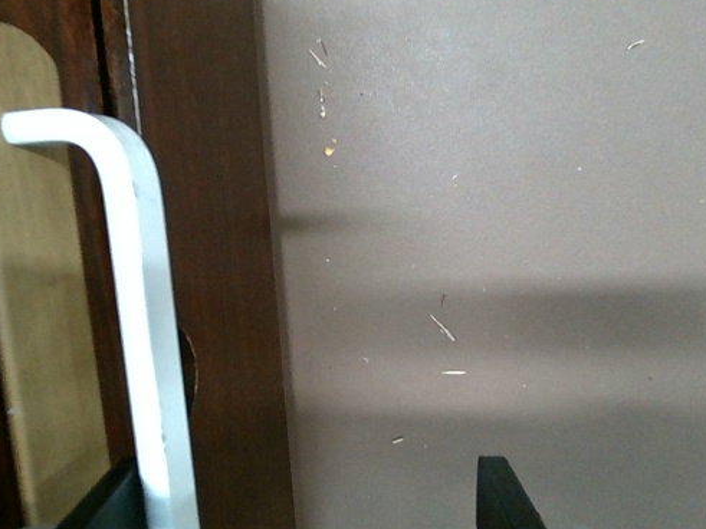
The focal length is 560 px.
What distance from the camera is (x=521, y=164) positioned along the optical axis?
9.92 inches

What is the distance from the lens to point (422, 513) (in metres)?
0.291

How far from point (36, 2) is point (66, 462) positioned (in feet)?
0.378

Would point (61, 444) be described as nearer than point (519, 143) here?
Yes

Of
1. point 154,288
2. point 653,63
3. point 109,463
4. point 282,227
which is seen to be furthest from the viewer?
point 282,227

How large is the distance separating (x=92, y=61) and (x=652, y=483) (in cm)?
28.9

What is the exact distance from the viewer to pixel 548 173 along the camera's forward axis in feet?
0.820

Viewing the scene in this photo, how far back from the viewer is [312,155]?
0.273 meters

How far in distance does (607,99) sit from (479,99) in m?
0.054

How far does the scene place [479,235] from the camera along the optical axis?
0.261 meters

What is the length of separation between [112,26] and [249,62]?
0.100 metres

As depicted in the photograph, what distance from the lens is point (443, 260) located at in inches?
10.51

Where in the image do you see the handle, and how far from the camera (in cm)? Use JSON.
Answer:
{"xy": [151, 370], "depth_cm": 12.7}

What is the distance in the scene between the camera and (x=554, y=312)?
260 mm

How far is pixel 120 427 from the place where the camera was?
157mm

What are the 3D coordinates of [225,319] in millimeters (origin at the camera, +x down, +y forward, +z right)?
(22, 221, -51)

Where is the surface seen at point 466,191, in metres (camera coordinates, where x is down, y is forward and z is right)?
(-0.034, 0.259, 0.053)

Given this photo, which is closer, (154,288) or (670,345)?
(154,288)

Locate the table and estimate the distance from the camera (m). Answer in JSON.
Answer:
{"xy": [532, 197], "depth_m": 0.253}
